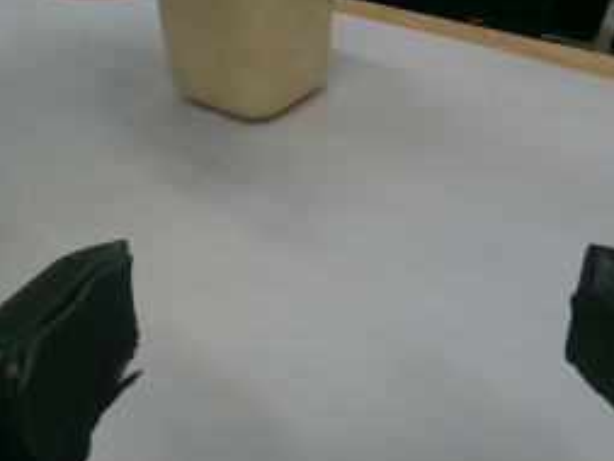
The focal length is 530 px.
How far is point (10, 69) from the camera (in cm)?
38.2
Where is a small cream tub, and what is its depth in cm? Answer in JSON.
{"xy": [246, 30], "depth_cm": 27.4}
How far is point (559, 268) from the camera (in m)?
0.223
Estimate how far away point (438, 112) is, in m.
0.327
